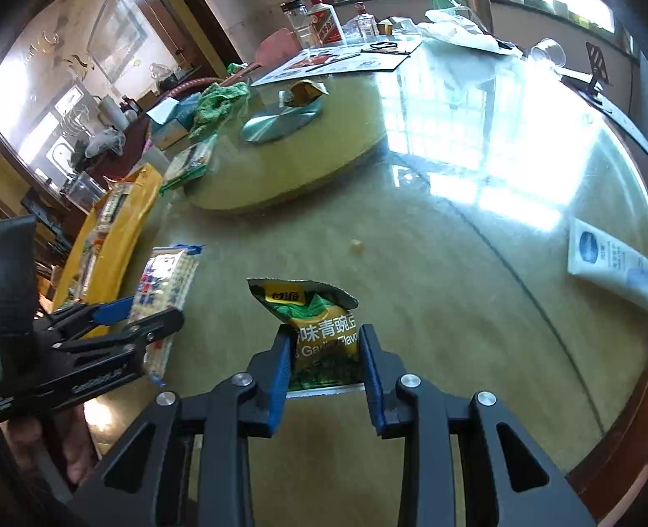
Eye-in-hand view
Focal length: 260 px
pixel column 472, row 307 camera range (centimetres) = 14
depth reading for pixel column 154, row 280 (centimetres) = 18
direct distance pixel column 354, row 159–pixel column 395, row 191 (centimetres) = 5
